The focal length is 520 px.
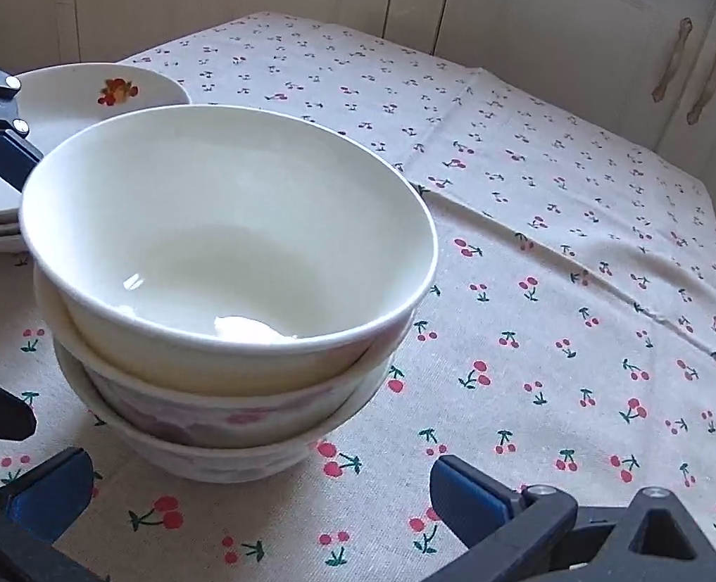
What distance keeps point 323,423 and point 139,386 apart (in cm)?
4.9

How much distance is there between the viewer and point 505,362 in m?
0.232

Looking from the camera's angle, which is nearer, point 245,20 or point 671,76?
point 245,20

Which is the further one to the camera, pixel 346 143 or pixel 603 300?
pixel 603 300

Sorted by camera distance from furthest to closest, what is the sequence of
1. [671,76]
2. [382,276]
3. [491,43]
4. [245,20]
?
1. [491,43]
2. [671,76]
3. [245,20]
4. [382,276]

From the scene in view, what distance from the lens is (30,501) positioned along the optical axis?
0.086 metres

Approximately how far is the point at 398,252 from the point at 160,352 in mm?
78

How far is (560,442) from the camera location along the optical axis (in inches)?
8.08

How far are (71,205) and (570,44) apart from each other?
742 millimetres

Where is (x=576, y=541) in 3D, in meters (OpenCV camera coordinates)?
(0.042, 0.044, 0.083)

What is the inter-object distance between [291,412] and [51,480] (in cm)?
5.6

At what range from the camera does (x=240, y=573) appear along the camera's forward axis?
0.470ft

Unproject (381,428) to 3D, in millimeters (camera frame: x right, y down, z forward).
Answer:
(10, 52, 194)

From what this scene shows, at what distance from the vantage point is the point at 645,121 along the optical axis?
2.202 feet

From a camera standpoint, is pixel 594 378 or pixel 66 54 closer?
pixel 594 378

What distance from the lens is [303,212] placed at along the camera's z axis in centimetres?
17.5

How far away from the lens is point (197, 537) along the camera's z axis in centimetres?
14.9

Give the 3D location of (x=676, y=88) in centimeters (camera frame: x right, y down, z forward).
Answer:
(47.2, -29.5, 61.6)

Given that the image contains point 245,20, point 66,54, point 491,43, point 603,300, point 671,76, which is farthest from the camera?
point 66,54

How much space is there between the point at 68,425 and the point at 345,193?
129 millimetres

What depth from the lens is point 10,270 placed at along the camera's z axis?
21.5 centimetres

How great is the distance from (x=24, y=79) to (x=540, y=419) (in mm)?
364

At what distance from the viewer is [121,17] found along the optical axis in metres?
0.933
